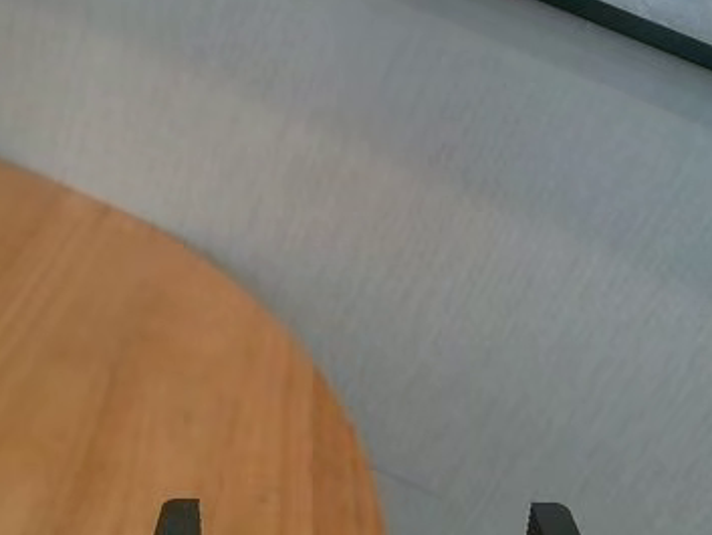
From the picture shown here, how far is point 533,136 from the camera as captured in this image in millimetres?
510

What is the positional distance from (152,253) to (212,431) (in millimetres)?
185

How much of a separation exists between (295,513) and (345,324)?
0.23 meters

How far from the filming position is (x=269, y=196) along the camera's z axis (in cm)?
56.2

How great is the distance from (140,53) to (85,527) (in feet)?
1.13

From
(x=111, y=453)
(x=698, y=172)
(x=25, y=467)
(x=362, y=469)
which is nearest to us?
(x=25, y=467)

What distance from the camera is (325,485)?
0.40 meters

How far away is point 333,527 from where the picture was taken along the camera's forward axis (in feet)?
1.21

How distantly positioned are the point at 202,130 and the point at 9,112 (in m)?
0.15

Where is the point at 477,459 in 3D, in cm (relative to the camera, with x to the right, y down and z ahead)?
(9.1, 14.5, 59.8)

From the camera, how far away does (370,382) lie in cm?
59.5

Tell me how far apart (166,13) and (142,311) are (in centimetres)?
20.4

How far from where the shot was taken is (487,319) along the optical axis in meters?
0.56

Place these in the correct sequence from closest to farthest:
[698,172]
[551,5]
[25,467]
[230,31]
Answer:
[25,467]
[551,5]
[698,172]
[230,31]

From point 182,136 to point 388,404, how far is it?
9.73 inches

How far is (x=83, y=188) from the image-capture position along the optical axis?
591 mm

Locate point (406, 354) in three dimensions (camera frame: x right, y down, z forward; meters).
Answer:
(0.036, 0.063, 0.581)

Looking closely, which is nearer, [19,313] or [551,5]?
[19,313]

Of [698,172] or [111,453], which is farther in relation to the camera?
[698,172]

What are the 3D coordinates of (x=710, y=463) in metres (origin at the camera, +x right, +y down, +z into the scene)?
(0.247, 0.137, 0.559)

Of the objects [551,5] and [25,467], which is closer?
[25,467]

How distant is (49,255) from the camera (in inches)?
19.56

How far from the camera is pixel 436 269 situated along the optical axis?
21.82 inches
